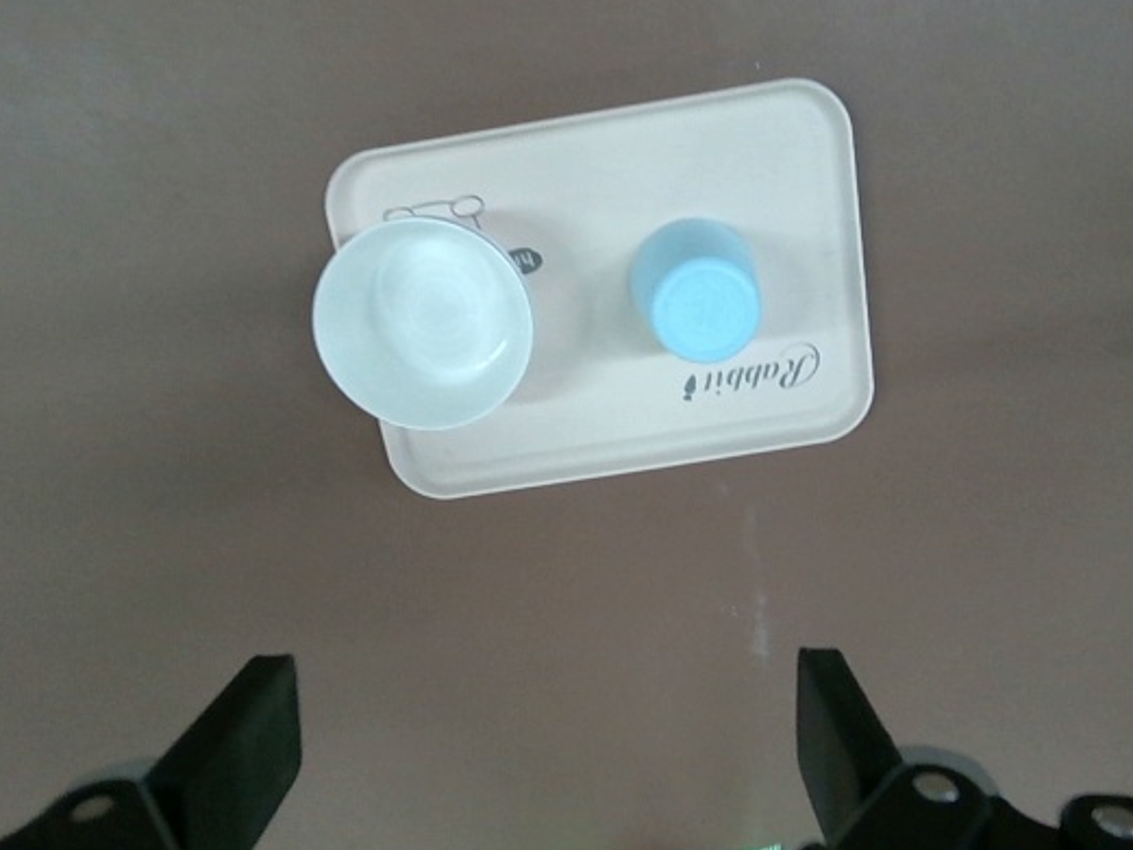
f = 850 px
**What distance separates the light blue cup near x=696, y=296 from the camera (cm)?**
I'd estimate 42.6 centimeters.

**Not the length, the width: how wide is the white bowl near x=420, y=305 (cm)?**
Looks like 11.8 centimeters.

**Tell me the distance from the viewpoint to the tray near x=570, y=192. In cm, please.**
Somewhere near 49.3 centimeters.

